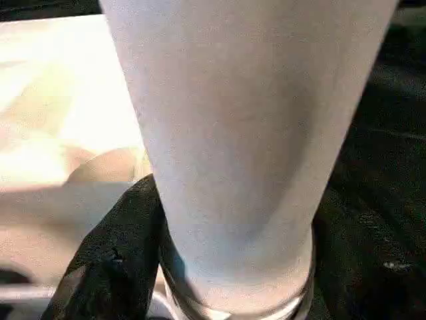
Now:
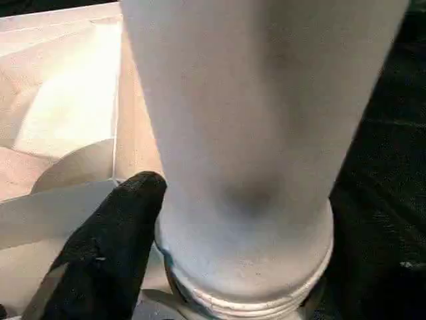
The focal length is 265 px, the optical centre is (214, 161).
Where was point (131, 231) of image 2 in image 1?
on the gripper
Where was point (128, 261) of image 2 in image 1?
on the gripper
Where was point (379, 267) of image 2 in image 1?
on the gripper
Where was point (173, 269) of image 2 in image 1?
on the gripper
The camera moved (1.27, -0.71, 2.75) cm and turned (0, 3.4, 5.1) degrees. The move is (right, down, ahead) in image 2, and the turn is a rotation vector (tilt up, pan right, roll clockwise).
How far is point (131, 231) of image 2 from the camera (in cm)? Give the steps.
Match in image 1: it moves with the camera, so can't triangulate
Depth by eye ≈ 7.5 cm
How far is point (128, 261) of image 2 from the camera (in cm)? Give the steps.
Match in image 1: it moves with the camera, so can't triangulate
Depth by eye ≈ 7.1 cm
